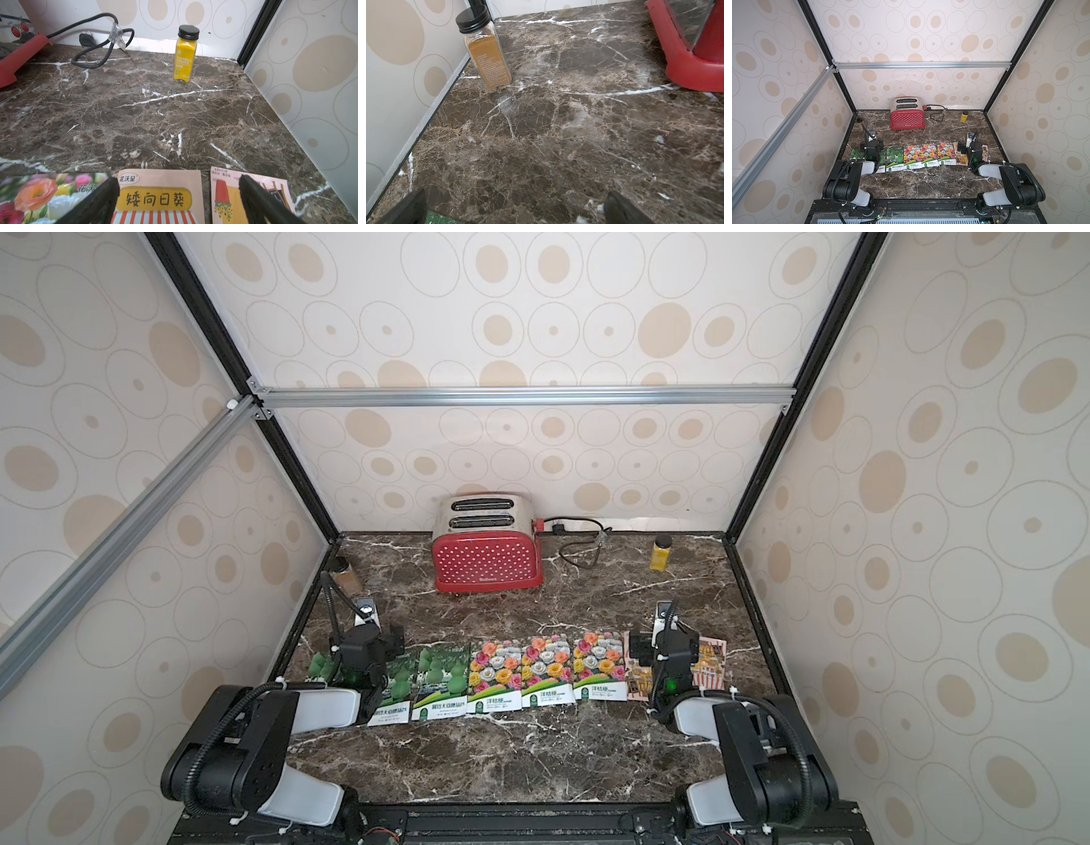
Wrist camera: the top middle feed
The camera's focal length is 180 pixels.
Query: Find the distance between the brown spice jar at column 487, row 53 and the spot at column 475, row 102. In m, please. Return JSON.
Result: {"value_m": 0.078}
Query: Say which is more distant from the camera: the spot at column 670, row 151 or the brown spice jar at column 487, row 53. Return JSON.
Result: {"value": "brown spice jar at column 487, row 53"}
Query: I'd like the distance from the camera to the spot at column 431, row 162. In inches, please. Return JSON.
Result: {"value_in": 8.6}
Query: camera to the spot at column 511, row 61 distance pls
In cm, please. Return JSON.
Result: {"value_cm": 31.3}
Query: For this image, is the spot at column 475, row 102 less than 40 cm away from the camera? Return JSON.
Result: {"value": true}
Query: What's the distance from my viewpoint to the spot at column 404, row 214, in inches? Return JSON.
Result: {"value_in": 2.8}
